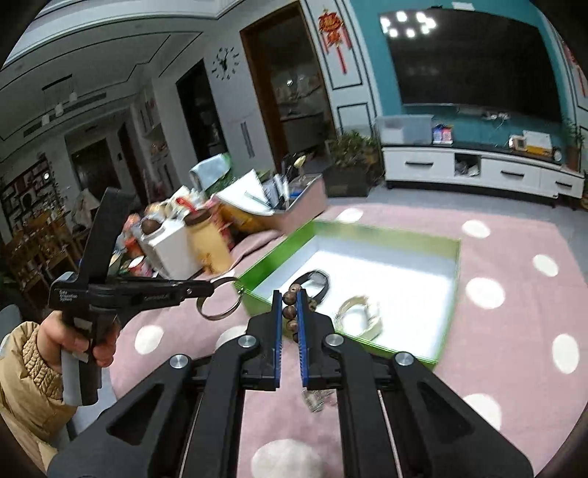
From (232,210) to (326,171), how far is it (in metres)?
1.539

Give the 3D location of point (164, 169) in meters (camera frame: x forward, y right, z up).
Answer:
(3.563, -2.325, 1.271)

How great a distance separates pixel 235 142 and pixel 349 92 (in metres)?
1.775

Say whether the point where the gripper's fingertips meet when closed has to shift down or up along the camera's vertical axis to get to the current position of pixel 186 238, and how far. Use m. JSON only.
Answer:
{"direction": "up", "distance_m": 0.037}

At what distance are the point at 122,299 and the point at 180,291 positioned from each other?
0.183 feet

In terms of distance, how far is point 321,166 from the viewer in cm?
309.3

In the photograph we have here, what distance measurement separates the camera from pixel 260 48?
2.140 metres

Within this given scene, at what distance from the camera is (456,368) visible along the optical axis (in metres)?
0.178

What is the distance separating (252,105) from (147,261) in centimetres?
257.2

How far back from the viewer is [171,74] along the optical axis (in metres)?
2.722

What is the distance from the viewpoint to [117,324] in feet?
0.495

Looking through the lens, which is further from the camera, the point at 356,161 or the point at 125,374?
the point at 356,161

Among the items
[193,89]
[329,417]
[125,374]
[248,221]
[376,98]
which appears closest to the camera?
[329,417]

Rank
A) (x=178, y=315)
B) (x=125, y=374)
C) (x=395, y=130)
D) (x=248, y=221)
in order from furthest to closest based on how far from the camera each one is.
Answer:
(x=395, y=130) > (x=248, y=221) > (x=178, y=315) > (x=125, y=374)

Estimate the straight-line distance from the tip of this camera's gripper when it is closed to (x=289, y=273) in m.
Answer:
0.281

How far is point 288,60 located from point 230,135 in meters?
2.088

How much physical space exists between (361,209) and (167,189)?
424.0 cm

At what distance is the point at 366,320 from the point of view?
0.935 ft

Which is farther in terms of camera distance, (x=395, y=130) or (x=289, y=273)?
(x=395, y=130)

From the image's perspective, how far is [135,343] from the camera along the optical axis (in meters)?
0.324

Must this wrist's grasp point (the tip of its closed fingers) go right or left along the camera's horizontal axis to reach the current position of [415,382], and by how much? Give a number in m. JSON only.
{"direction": "right", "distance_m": 0.037}

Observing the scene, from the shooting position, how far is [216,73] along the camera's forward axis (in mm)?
2407

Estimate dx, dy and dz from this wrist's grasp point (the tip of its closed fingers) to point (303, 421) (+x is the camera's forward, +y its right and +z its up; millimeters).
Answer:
(55, 13, -160)

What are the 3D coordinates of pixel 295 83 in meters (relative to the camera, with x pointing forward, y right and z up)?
(3.561, 0.084, 2.936)

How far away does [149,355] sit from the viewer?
30.1 cm

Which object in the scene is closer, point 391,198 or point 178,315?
point 178,315

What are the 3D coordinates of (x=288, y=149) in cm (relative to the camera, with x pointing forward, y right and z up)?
(291.0, -3.5, 120.6)
